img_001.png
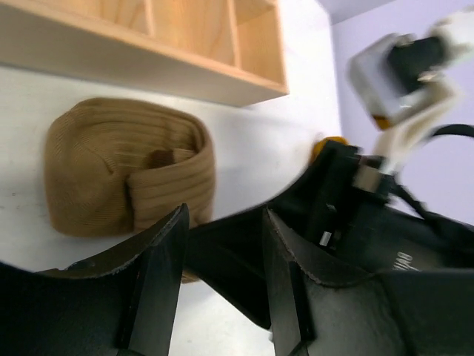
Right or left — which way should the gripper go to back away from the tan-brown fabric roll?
right
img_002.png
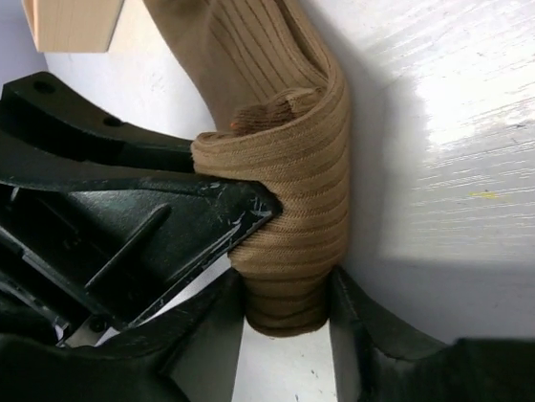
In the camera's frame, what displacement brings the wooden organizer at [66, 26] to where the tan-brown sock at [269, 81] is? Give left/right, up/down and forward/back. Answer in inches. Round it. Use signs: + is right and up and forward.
(7, -4, -6)
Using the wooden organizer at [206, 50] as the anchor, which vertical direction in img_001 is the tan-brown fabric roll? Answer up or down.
down
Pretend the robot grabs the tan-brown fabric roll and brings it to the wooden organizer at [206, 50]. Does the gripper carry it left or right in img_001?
right
